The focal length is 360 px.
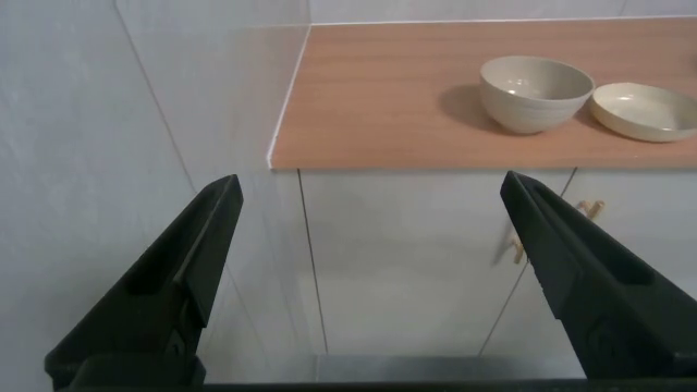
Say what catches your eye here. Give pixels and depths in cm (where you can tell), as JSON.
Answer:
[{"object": "shallow cream dish", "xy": [647, 111], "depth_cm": 53.1}, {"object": "cream bowl", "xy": [536, 93]}]

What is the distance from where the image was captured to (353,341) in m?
0.855

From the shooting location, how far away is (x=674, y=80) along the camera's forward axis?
625mm

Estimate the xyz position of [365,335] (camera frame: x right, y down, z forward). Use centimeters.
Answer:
(4.2, 31.9, 83.3)

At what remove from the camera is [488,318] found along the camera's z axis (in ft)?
2.514

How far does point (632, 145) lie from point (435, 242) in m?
0.294

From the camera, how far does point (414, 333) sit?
0.822 m

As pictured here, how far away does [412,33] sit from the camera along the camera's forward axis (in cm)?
78.3

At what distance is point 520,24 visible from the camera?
2.754ft

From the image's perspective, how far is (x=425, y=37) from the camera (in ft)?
2.508

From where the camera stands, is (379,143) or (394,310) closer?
(379,143)

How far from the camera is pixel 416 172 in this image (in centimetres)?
47.1

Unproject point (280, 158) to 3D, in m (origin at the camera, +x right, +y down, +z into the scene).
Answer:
(-0.085, -0.053, 0.452)

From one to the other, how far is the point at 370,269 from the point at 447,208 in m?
0.190

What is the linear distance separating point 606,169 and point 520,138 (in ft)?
0.403

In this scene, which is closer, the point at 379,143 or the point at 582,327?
the point at 582,327

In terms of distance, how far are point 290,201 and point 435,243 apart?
0.806 ft

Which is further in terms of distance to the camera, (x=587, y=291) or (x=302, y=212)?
(x=302, y=212)
